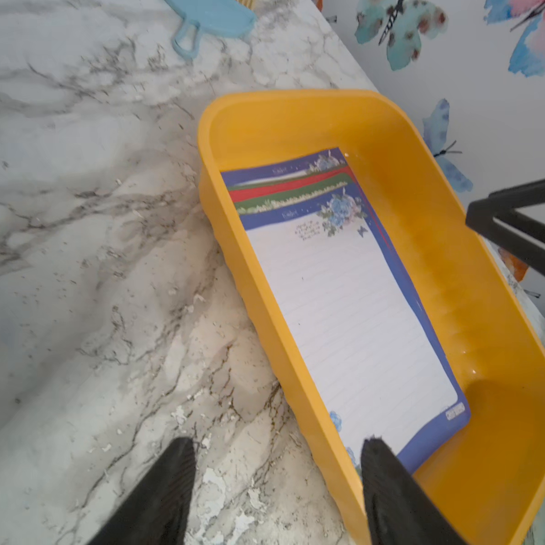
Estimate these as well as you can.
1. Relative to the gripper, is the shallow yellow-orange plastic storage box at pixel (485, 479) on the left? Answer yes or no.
No.
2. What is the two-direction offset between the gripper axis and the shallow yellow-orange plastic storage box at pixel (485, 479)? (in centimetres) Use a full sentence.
To line the gripper up with the shallow yellow-orange plastic storage box at pixel (485, 479) in its own frame, it should move 17.1 cm right and 16.1 cm down.
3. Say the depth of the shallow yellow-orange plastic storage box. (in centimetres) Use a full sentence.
By my estimate, the shallow yellow-orange plastic storage box is 24.8 cm from the camera.
